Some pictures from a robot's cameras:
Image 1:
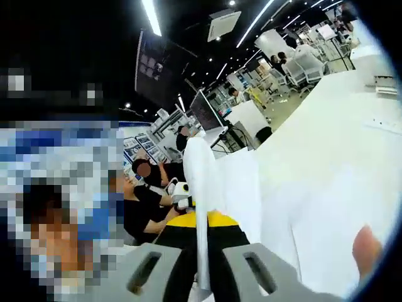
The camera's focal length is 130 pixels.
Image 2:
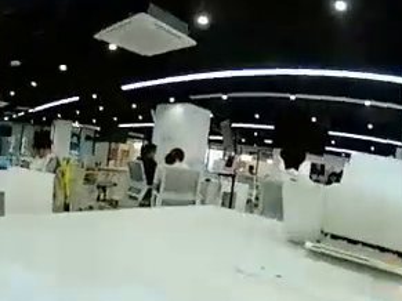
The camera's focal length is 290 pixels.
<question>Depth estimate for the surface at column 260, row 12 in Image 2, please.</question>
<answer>318 cm</answer>
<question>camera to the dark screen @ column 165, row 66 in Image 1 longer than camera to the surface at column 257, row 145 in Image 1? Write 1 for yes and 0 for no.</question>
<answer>0</answer>
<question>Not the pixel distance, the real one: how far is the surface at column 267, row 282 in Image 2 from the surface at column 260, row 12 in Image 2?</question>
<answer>344 cm</answer>
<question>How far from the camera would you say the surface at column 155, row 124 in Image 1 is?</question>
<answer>461 cm</answer>
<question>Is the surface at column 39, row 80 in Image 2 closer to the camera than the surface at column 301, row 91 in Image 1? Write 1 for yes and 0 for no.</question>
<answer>0</answer>
